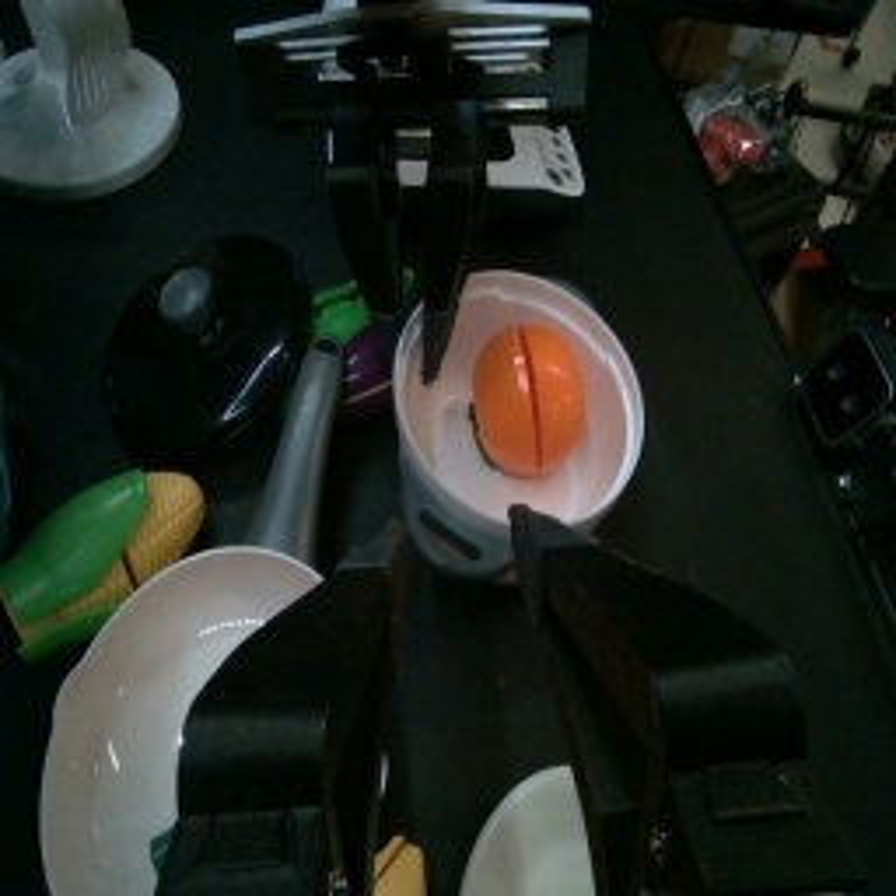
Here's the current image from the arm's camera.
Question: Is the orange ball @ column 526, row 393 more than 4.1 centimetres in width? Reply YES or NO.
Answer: YES

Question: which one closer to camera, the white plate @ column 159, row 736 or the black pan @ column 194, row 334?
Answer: The white plate is in front.

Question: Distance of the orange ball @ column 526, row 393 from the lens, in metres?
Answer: Looks like 0.275 metres.

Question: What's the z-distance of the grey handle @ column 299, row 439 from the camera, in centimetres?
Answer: Looks like 26.2 centimetres.

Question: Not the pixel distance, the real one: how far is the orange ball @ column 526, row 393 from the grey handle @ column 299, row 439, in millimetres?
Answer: Roughly 112 millimetres in a straight line.

